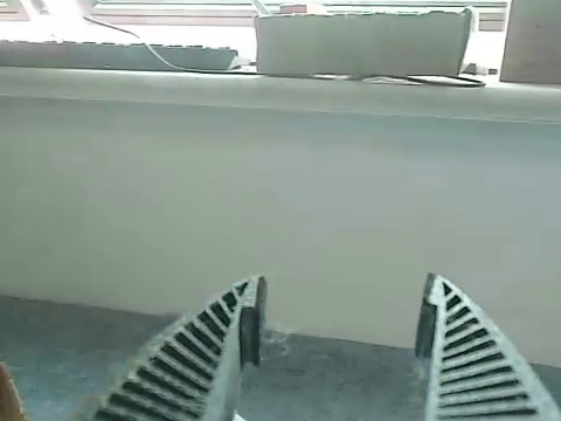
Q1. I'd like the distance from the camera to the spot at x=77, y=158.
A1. ~58.2 cm.

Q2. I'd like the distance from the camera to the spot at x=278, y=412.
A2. ~44.9 cm.

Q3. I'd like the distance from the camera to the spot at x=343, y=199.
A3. ~51.0 cm.

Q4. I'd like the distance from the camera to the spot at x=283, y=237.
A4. ~54.0 cm.

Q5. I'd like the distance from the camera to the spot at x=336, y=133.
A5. ~49.3 cm.

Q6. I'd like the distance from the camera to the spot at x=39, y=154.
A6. ~59.4 cm.

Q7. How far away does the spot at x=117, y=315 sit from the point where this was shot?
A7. ~60.7 cm.

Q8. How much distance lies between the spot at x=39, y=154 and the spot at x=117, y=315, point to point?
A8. ~19.7 cm.

